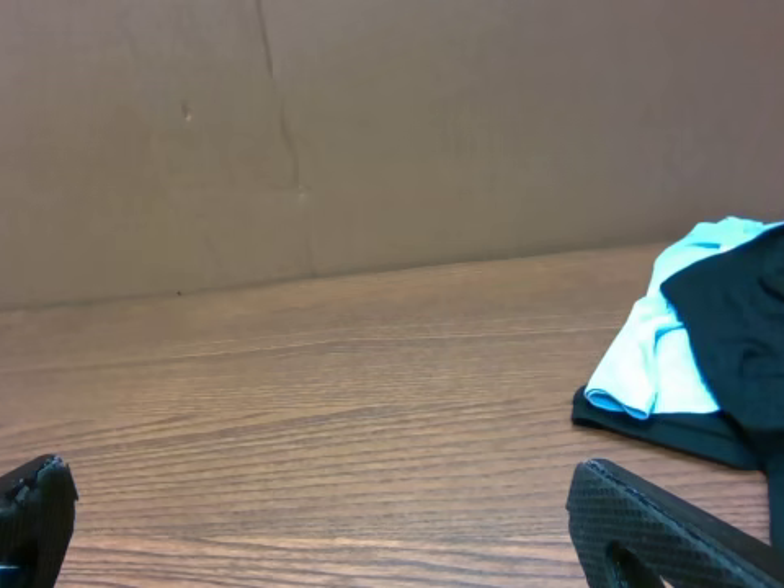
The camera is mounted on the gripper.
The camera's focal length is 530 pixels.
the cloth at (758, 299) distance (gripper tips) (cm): 43.2
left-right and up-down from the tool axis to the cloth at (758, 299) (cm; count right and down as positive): 31.8, 9.3
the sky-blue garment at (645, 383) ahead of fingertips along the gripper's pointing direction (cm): 21.5
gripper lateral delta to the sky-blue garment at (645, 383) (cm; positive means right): 20.9
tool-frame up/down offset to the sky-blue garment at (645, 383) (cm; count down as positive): 12.4
